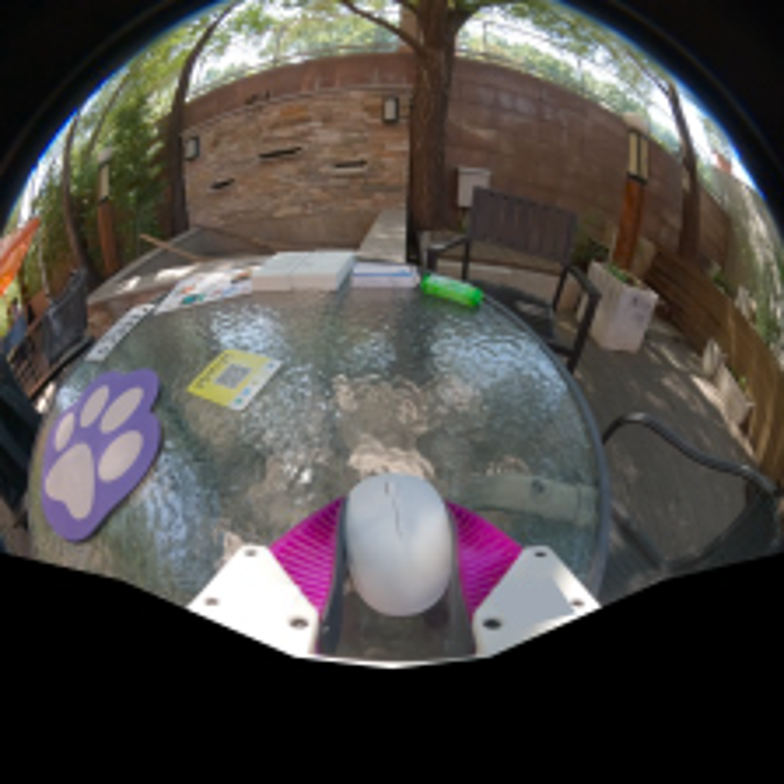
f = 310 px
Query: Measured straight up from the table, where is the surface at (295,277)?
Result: 2.1 centimetres.
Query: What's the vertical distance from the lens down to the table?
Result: 20.0 centimetres.
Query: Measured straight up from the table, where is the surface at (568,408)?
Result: 0.0 centimetres.
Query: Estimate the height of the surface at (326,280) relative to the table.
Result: 1.6 centimetres.
